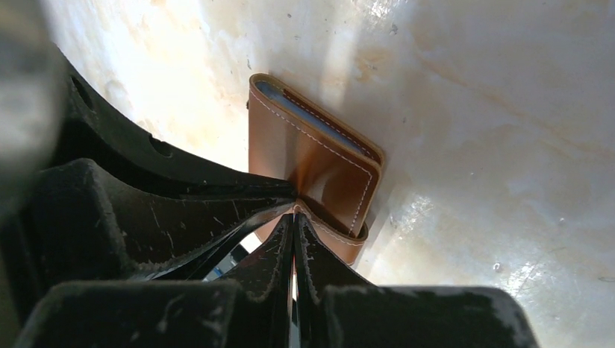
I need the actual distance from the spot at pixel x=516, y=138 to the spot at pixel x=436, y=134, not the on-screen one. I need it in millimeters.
24 millimetres.

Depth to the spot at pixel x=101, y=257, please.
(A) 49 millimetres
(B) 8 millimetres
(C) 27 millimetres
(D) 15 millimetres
A

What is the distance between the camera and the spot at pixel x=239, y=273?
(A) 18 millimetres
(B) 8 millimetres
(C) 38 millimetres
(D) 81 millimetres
D

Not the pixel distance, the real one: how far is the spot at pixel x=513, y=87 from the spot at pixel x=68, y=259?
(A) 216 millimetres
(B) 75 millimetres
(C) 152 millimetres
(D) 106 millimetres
D

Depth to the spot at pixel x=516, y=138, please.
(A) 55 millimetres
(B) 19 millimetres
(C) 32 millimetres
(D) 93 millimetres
D

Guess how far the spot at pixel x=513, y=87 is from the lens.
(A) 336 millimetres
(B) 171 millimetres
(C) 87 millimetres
C

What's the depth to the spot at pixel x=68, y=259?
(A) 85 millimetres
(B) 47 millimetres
B

